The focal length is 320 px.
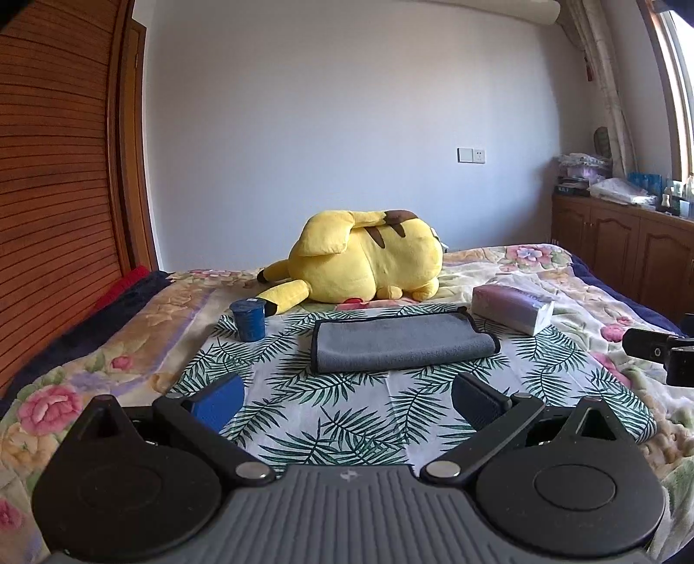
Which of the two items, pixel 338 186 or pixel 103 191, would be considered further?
pixel 338 186

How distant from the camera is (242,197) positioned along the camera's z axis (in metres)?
1.657

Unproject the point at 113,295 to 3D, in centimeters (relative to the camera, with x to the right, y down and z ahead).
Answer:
(-62.2, -1.3, 68.0)

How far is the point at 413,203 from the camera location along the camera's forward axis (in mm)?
1691

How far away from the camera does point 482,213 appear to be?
5.599ft

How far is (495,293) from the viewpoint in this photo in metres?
0.576

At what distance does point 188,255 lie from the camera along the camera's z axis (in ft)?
5.788

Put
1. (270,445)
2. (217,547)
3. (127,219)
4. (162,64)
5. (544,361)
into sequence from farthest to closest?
(162,64) → (127,219) → (544,361) → (270,445) → (217,547)

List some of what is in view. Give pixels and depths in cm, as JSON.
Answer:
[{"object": "towel", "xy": [401, 342], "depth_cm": 50.8}, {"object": "blue cup", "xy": [248, 319], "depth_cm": 54.4}, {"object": "leaf cloth", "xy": [329, 417], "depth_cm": 37.0}, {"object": "yellow plush", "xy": [364, 264], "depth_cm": 75.1}, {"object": "bed", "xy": [577, 278], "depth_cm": 83.9}, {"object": "tissue pack", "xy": [512, 309], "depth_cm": 54.5}]

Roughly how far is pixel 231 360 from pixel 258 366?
5.5 centimetres

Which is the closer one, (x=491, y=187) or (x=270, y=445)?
(x=270, y=445)

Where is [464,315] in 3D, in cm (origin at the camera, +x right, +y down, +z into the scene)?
(21.6, 2.8, 58.9)

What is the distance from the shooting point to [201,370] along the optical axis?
46.6 cm

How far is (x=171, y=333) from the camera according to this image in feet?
1.935

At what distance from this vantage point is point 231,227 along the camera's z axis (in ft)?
5.627

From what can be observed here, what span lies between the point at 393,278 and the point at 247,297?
37.8cm

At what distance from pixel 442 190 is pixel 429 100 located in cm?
52.4

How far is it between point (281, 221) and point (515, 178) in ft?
4.529
